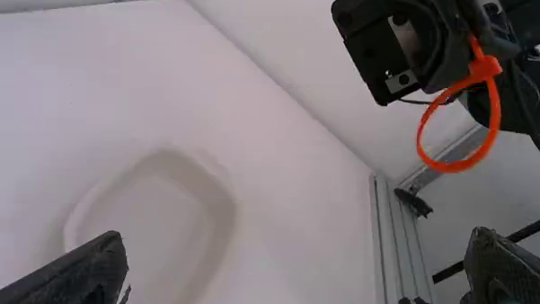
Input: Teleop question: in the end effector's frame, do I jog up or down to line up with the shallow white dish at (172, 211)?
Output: Down.
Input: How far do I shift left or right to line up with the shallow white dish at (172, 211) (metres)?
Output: Left by 0.142 m.
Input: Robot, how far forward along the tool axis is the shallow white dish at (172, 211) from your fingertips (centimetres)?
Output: 24.6 cm.
